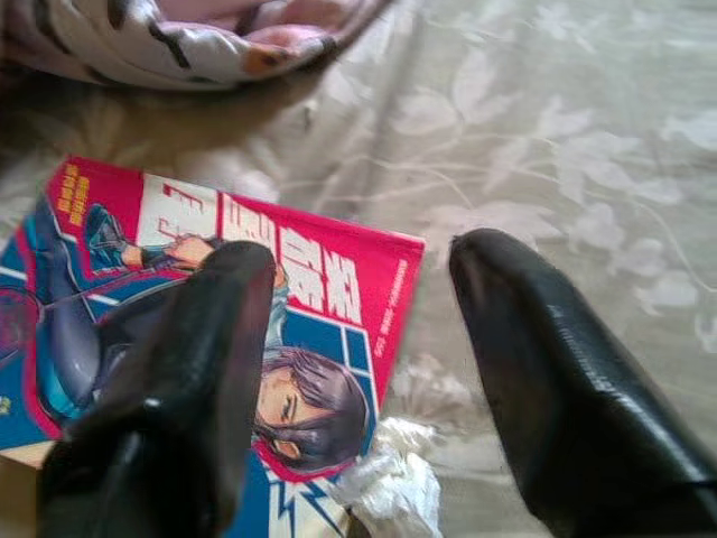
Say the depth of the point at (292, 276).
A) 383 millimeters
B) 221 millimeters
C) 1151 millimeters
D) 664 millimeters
B
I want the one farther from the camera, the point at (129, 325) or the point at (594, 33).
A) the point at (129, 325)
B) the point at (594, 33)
B
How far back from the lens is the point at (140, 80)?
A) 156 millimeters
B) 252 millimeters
B
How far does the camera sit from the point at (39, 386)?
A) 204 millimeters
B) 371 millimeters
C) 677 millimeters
A
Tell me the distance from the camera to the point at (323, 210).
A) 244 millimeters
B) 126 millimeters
A
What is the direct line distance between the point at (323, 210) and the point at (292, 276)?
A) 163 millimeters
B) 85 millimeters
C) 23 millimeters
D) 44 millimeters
D
